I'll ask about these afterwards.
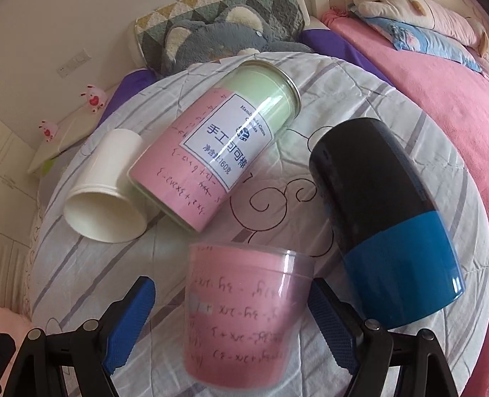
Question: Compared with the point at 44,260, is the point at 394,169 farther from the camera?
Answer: no

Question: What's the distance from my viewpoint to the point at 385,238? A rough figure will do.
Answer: 8 cm

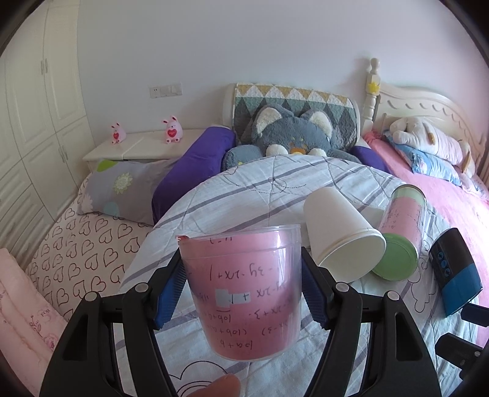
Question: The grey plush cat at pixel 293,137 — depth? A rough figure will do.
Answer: 77 cm

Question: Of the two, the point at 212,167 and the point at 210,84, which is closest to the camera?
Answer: the point at 212,167

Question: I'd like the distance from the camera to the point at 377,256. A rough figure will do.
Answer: 14 cm

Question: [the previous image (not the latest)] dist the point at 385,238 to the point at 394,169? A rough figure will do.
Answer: 4 cm

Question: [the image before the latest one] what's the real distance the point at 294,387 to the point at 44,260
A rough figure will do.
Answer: 31 cm

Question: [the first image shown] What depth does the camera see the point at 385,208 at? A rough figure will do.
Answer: 8 cm

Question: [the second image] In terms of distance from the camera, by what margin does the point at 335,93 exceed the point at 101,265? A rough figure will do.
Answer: 28 cm

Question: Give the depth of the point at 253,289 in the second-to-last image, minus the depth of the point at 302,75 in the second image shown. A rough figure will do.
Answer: -79 cm

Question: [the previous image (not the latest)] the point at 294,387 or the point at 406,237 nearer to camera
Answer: the point at 406,237

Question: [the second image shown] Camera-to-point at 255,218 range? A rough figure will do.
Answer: 23 cm

